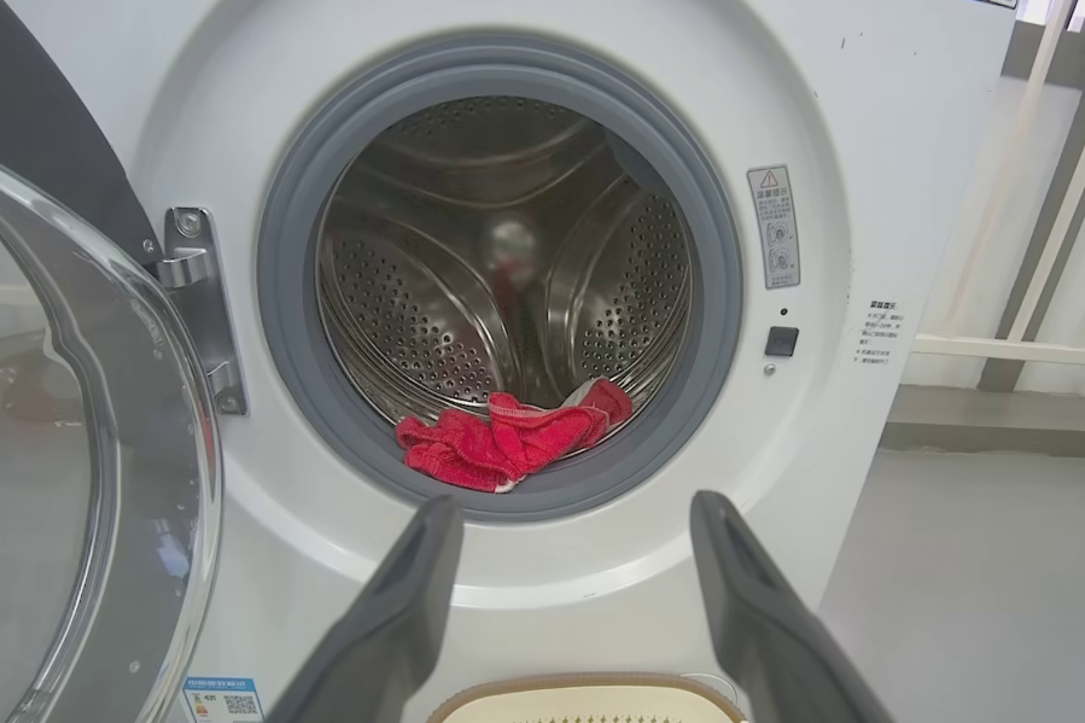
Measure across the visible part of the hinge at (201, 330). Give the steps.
True size ~ 13.9 cm
Endpoints: (175, 207), (219, 412)
Size in the image = sqrt((219 - 175)**2 + (412 - 207)**2) = 210 px
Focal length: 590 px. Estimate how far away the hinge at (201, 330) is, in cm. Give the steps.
Distance from the camera = focal length * true size / size in the image = 590 * 13.9 / 210 = 39.1 cm
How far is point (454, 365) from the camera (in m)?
0.785
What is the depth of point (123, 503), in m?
0.296
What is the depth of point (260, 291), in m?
0.384
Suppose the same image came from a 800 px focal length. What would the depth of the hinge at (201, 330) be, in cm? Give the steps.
Distance from the camera = focal length * true size / size in the image = 800 * 13.9 / 210 = 53.0 cm
